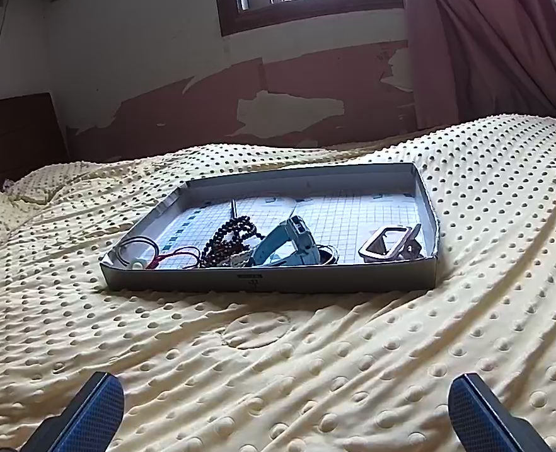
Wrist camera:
### am i right that point [294, 24] is further from camera than the yellow dotted bedspread at [355, 394]
Return JSON.
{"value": true}

### Point [255, 105] farther than point [287, 246] by in millimetres? Return JSON.
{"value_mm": 907}

### How far back from the lens is the bed at [355, 426] in millimetres? Return JSON.
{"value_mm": 178}

### So how far away from us is point [345, 432] in this picture in millimetres? Return JSON.
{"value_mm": 175}

### In this picture, how far from the camera is point [513, 359] in millimetres? Return JSON.
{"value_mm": 193}

### Work out how far point [119, 259] is from the camera's viewpoint. [millimetres] Return JSON.
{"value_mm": 422}

### What depth would a depth sensor at the camera report for point [478, 411] in millimetres? Return JSON.
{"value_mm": 81}

